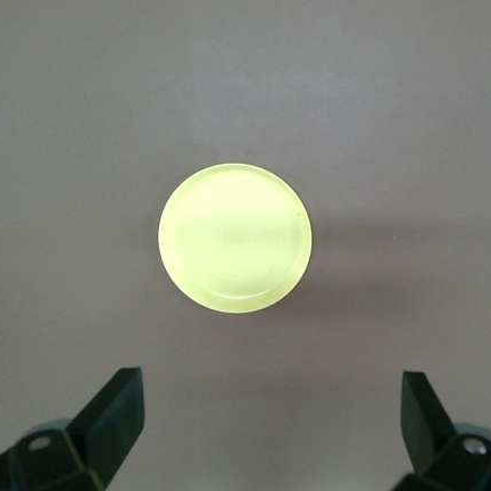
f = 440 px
- the yellow plate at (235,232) left/right of gripper: left
- tool tip to the yellow plate along axis (m): 0.387
